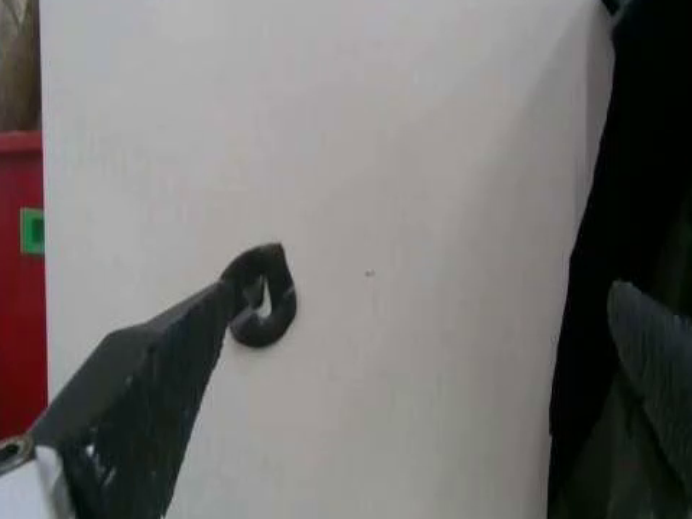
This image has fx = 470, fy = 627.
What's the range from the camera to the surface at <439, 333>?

0.384 m

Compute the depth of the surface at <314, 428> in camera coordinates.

0.396 m

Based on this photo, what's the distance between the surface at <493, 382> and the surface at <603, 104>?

0.193 m

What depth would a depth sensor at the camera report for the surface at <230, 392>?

0.402 m

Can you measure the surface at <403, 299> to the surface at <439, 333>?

0.037 m

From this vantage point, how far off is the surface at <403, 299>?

0.386 m

